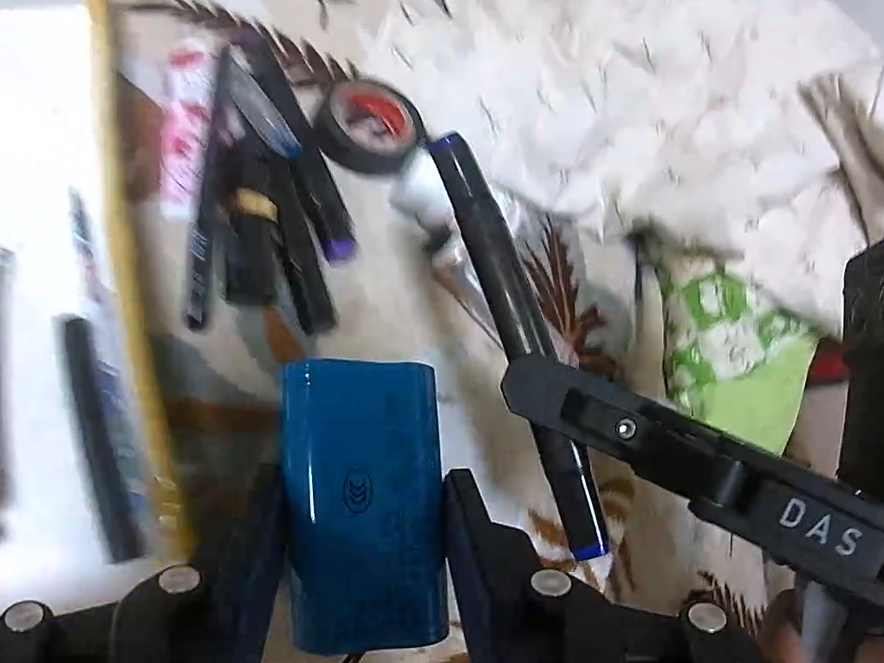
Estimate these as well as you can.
spatial distance the blue box seen at x=363, y=475 to the tape roll seen at x=368, y=127	21.7 centimeters
the blue box distance from viewpoint	11.9 centimeters
the blue box - width	3.4 centimeters
the tape roll seen at x=368, y=127 depth	27.8 centimeters
